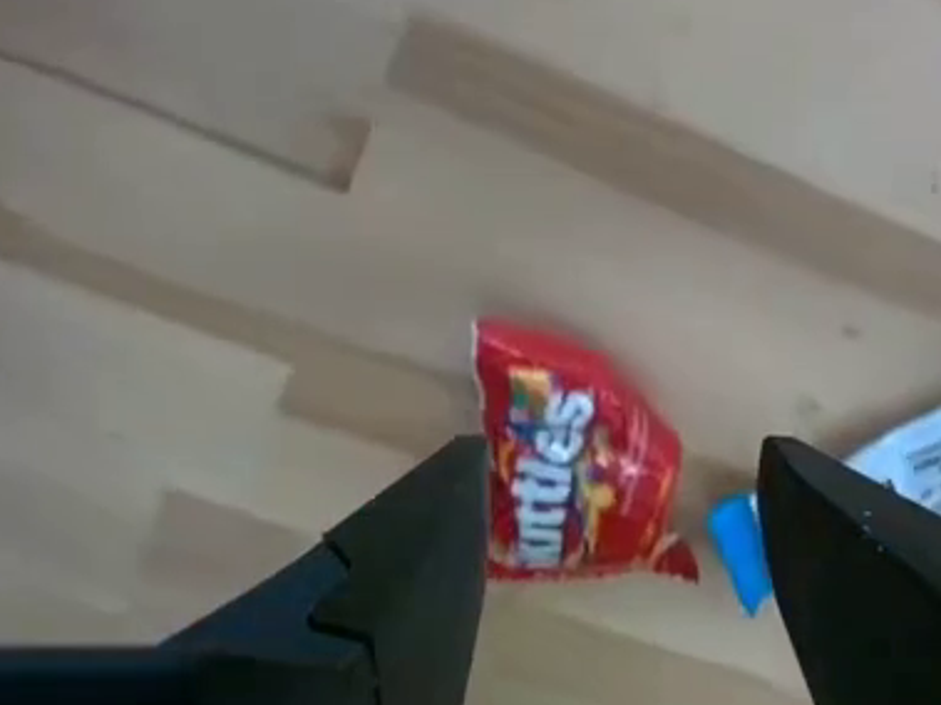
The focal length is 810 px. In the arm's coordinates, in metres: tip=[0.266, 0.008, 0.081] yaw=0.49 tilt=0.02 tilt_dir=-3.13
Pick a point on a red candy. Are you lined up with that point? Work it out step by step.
Red candy: pixel (587, 450)
Spot straight below the gripper: (621, 294)
Error right in the image ~ -0.008 m
Error up in the image ~ -0.028 m
Image right, in the arm's axes = (cos(yaw), sin(yaw)) = (cos(0.49), sin(0.49)) = (0.882, 0.471)
Image up, in the arm's axes = (-sin(yaw), cos(yaw)) = (-0.471, 0.882)
Move = error right * image right + error up * image up = -0.008 * (0.882, 0.471) + (-0.028) * (-0.471, 0.882) = (0.006, -0.028) m
Target = tip + move = (0.266, 0.008) + (0.006, -0.028) = (0.272, -0.020) m
Length of the move = sqrt(0.006**2 + (-0.028)**2) = 0.029 m
Lined up (within 0.02 m)? 0.029 >= 0.02, so no
